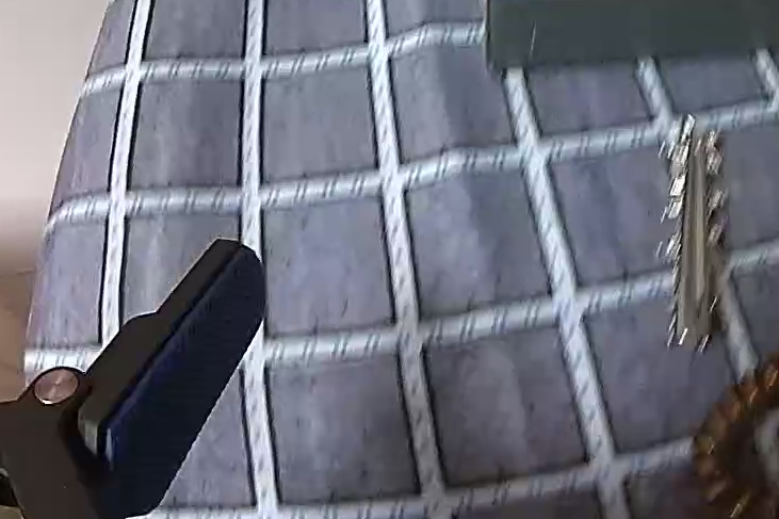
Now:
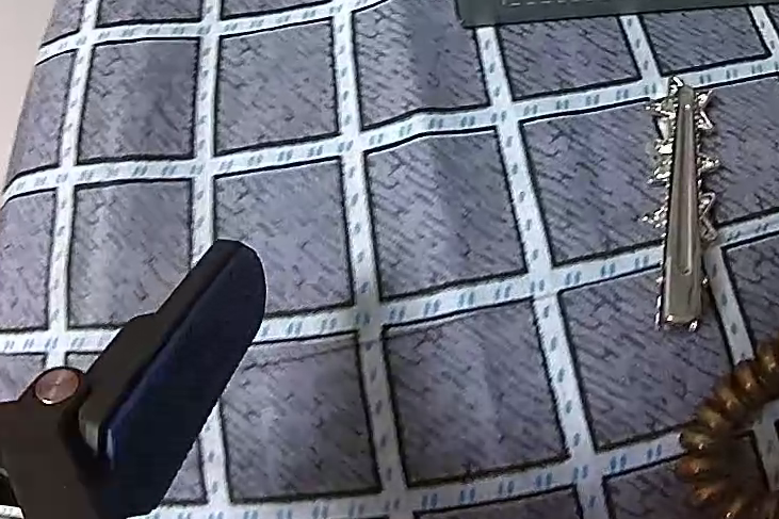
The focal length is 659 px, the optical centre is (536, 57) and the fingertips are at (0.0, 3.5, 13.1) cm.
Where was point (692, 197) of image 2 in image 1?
[702, 228]
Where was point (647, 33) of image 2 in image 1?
[661, 77]
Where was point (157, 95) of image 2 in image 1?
[204, 129]
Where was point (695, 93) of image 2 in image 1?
[705, 131]
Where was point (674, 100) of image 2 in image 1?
[686, 138]
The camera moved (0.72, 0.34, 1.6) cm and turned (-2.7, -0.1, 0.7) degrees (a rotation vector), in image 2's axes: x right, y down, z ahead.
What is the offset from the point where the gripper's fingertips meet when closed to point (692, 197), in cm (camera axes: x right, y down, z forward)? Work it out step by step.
Match in image 1: (702, 228)
Lens distortion: too large to triangulate
Depth by eye ≈ 14.5 cm
Right of the camera ≈ 3.6 cm
Down from the camera ≈ 3.2 cm
From the fingertips = (right, down, depth) - fingertips = (3.6, 3.2, 14.5) - (0.0, 3.5, 13.1) = (3.6, -0.3, 1.4) cm
Between the fingers? maybe
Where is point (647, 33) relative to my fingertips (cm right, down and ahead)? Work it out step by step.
Match in image 1: (661, 77)
Lens distortion: too large to triangulate
Depth by eye ≈ 17.7 cm
Right of the camera = (x - centre x) * depth / focal length = (647 - 536) * 17.7 / 659 = 3.0 cm
Down from the camera = (y - centre y) * depth / focal length = (33 - 57) * 17.7 / 659 = -0.6 cm
From the fingertips = (right, down, depth) - fingertips = (3.0, -0.6, 17.7) - (0.0, 3.5, 13.1) = (3.0, -4.1, 4.6) cm
Between the fingers? no
